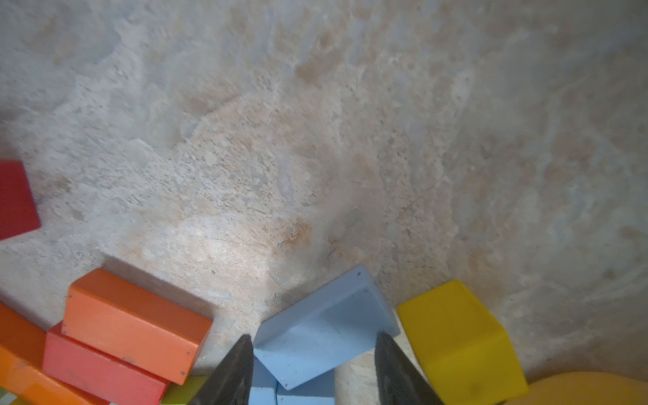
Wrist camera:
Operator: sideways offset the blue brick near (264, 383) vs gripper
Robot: 2.6 cm to the left
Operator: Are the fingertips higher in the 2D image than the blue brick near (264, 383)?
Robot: yes
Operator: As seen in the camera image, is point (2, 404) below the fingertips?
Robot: yes
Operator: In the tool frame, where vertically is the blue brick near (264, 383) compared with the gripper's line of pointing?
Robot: 3.5 cm down
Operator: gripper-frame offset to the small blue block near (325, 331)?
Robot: 0.4 cm to the right; 0.2 cm up; 0.4 cm forward
